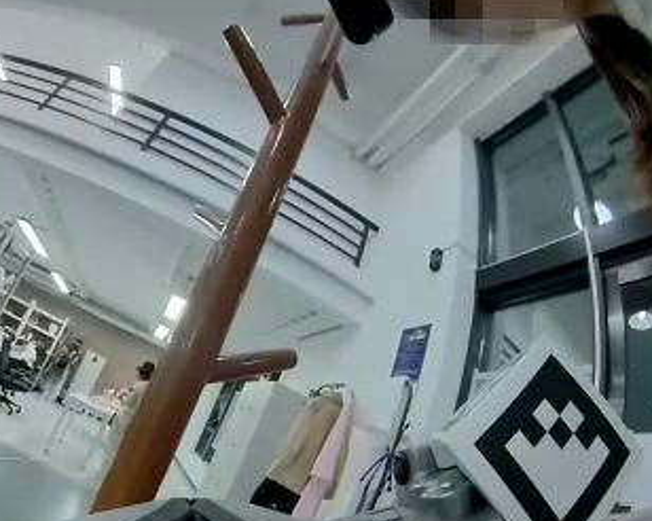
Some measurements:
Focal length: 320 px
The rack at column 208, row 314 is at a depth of 170mm.
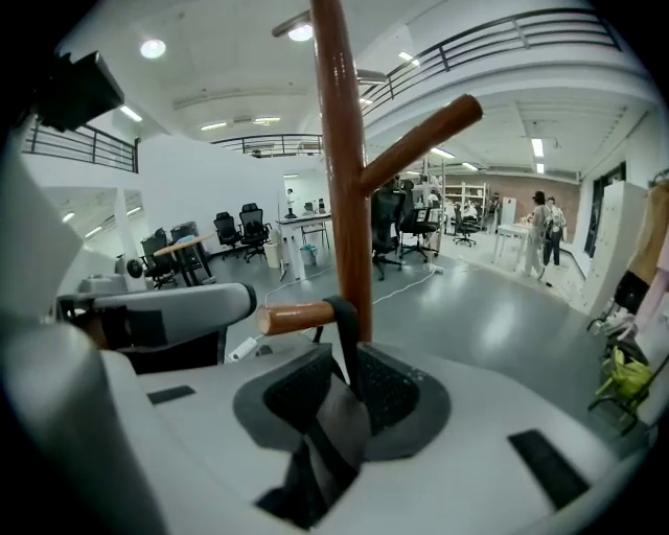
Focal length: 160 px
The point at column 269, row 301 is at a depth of 1778mm.
